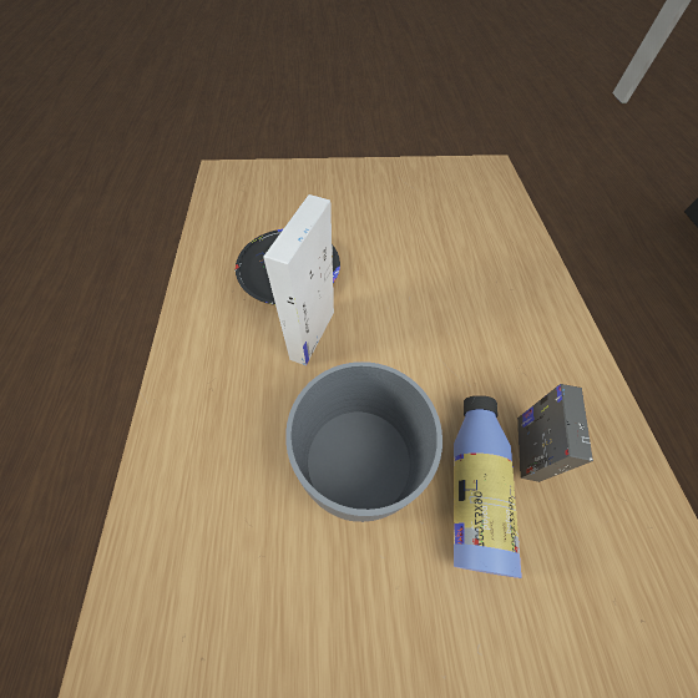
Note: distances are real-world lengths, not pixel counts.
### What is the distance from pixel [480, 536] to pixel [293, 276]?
~9.3 inches

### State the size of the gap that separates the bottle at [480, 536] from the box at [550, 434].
~0.7 inches

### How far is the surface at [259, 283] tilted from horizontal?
~2°

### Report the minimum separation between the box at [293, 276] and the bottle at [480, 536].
~6.4 inches

